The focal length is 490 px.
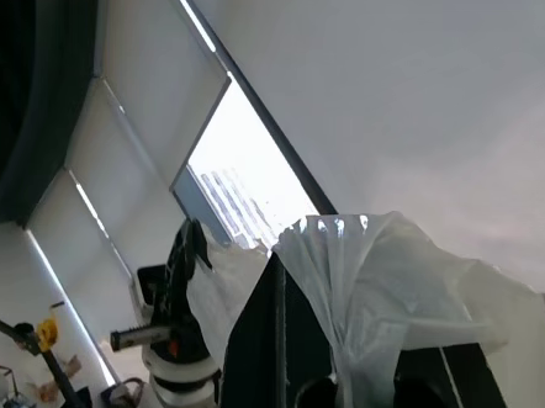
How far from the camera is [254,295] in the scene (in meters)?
0.08

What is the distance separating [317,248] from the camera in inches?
3.30

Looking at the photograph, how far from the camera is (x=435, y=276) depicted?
8.1 centimetres

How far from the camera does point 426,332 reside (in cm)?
7.0

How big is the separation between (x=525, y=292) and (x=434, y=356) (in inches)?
2.04

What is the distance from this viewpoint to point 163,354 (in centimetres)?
38.2

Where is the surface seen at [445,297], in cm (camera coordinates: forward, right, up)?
(7.6, 2.7, -1.5)

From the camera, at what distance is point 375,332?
71mm

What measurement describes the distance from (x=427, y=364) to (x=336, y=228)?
2.9cm

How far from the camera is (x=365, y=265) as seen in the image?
0.08 metres

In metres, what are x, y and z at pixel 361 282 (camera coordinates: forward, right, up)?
(0.078, 0.014, -0.012)

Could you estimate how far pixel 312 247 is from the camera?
84 mm

